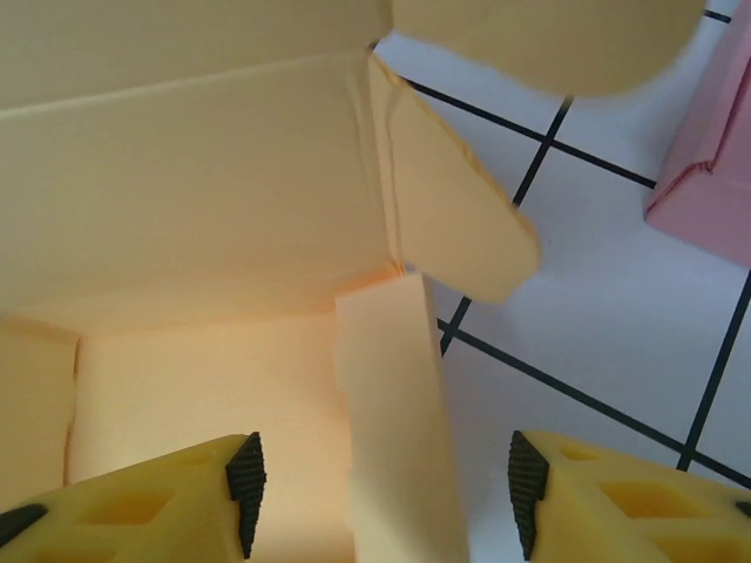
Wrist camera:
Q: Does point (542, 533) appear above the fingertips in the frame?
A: no
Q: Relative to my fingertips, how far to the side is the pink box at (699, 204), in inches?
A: 4.7 to the right
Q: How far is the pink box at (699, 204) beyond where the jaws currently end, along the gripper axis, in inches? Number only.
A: 4.0
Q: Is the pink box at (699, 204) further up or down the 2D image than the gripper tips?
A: up
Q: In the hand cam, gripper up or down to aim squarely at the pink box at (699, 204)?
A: up
